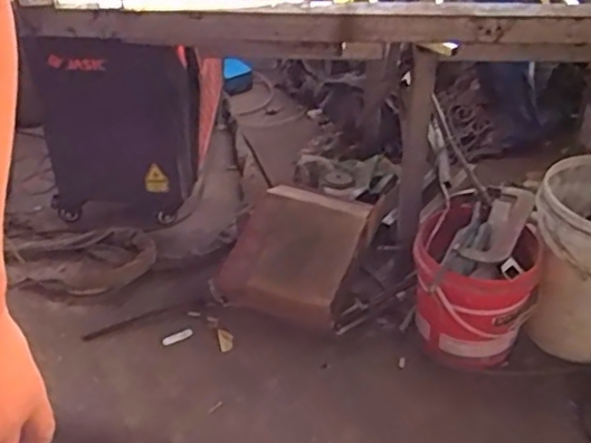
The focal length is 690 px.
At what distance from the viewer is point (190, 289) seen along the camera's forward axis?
161.2 centimetres

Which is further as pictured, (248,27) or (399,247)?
(399,247)

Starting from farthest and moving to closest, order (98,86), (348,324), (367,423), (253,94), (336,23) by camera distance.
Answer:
(253,94) > (98,86) > (348,324) > (367,423) > (336,23)

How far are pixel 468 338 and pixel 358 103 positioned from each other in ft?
3.012

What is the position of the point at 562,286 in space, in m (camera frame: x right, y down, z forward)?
(0.534, 0.129, 1.363)

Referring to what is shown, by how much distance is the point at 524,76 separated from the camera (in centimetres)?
201.5

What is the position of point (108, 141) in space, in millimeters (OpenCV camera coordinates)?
(-492, -211, 1868)

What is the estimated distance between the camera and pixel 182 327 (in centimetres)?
155.1

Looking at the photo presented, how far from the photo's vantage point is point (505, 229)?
1453 millimetres

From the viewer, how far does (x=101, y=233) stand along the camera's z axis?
1.735 m

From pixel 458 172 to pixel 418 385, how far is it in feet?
2.145

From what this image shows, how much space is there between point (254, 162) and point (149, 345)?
2.342ft

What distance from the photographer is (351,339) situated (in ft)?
4.861

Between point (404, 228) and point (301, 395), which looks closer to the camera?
point (301, 395)

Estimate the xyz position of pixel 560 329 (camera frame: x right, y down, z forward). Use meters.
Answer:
(0.546, 0.223, 1.402)

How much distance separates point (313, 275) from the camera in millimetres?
1501

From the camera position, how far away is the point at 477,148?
2.080m

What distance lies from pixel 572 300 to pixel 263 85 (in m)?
1.476

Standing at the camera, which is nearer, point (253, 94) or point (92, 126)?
point (92, 126)

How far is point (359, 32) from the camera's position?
114.6cm

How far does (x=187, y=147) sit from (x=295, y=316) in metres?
0.552

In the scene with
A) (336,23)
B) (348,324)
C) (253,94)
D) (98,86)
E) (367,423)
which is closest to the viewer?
(336,23)

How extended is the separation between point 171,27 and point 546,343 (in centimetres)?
97.7
